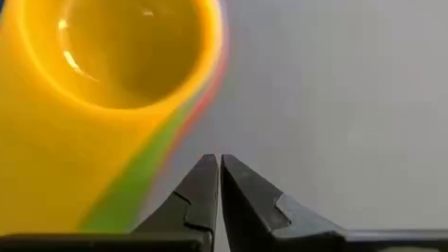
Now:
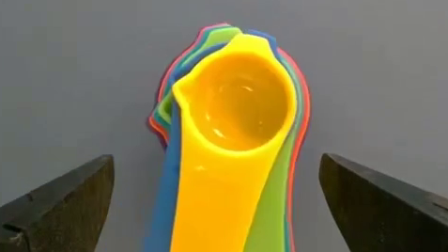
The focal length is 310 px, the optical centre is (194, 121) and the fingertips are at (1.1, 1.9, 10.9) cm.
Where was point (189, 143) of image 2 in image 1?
[5, 54]
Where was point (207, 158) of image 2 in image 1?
[31, 94]
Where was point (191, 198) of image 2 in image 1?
out of view
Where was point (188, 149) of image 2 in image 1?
out of view
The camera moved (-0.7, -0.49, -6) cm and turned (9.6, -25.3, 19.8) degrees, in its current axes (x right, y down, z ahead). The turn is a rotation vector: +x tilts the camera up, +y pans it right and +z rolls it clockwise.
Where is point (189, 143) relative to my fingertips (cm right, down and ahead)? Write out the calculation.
Match in image 1: (5, 54)
Lens distortion: small
Without the rotation = (5, 54) rotated by (-9.6, 25.3, -19.8) degrees = (159, 148)
Parallax in x = 159 - 189 = -30 px
Pixels from centre = 159 - 194 = -35 px
Depth = (focal length * move right - pixels from centre * move ahead) / parallax = (310 * (-0.7) - (-35) * (-6)) / (-30) = (-217 - 210) / (-30) = -427 / (-30) = 14.2 cm
Right of the camera = (x - centre x) * depth / focal length = (189 - 194) * 14.2 / 310 = -0.2 cm
Down from the camera = (y - centre y) * depth / focal length = (143 - 121) * 14.2 / 310 = 1.0 cm
Offset = (right, down, depth) - fingertips = (-0.2, 1.0, 14.2) - (1.1, 1.9, 10.9) = (-1.3, -0.9, 3.3) cm
Would the fingertips close on that exact spot? no
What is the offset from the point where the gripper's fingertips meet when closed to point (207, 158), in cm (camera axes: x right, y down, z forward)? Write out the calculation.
Match in image 1: (31, 94)
Lens distortion: small
Without the rotation = (31, 94) rotated by (-9.6, 25.3, -19.8) degrees = (187, 175)
Parallax in x = 187 - 207 = -20 px
Pixels from centre = 187 - 194 = -7 px
Depth = (focal length * move right - pixels from centre * move ahead) / parallax = (310 * (-0.7) - (-7) * (-6)) / (-20) = (-217 - 42) / (-20) = -259 / (-20) = 12.9 cm
Right of the camera = (x - centre x) * depth / focal length = (207 - 194) * 12.9 / 310 = 0.5 cm
Down from the camera = (y - centre y) * depth / focal length = (158 - 121) * 12.9 / 310 = 1.5 cm
Offset = (right, down, depth) - fingertips = (0.5, 1.5, 12.9) - (1.1, 1.9, 10.9) = (-0.6, -0.4, 2.0) cm
Would the fingertips close on that exact spot? no
